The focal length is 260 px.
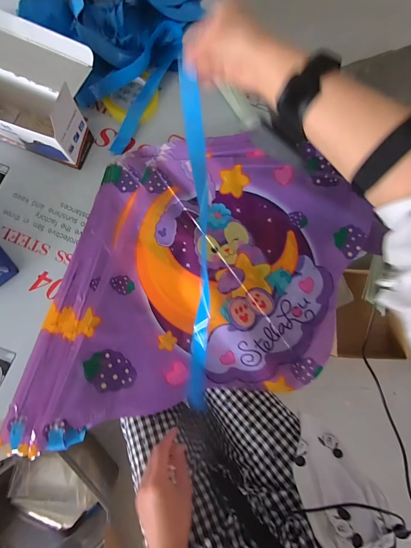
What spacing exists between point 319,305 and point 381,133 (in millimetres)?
377

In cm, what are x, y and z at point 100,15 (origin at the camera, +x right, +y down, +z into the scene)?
(-21.1, -51.8, 51.6)

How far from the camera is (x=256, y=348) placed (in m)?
0.488

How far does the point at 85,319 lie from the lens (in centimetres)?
46.9

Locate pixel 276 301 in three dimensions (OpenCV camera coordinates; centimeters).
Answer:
(14.3, 5.6, 51.7)

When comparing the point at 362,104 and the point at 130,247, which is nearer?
the point at 362,104

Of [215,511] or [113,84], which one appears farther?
[113,84]

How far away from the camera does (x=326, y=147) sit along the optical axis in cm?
25.1

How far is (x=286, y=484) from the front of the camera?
0.416 m

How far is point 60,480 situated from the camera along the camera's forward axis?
775 millimetres

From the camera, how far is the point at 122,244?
0.494 m

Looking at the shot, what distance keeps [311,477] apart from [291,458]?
38 mm

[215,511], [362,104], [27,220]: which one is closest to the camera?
[362,104]

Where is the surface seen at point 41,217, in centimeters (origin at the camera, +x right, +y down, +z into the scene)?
(-31.9, -11.0, 50.2)

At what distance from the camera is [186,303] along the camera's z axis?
0.501 metres

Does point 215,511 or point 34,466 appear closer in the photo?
point 215,511

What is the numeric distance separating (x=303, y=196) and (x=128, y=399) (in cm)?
53.0

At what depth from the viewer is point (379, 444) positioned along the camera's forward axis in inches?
31.66

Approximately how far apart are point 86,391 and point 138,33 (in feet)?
2.300

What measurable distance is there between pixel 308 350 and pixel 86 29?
0.765m

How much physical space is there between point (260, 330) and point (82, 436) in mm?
381

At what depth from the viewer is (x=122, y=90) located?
1.800ft

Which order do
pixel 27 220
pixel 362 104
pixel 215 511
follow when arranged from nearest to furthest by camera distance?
1. pixel 362 104
2. pixel 215 511
3. pixel 27 220
